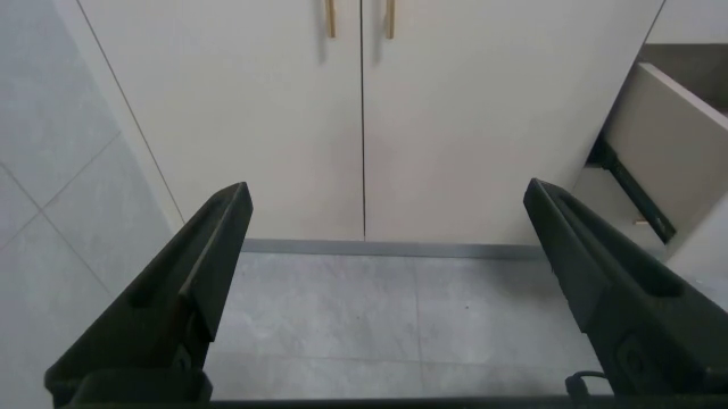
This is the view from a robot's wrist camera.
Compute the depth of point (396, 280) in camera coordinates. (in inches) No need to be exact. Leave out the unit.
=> 36
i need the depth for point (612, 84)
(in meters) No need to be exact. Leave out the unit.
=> 0.58
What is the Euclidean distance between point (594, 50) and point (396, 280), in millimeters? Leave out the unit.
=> 620
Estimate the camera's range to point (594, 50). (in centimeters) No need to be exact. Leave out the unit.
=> 55
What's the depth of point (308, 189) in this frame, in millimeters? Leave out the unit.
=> 762
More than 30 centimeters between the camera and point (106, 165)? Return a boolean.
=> True
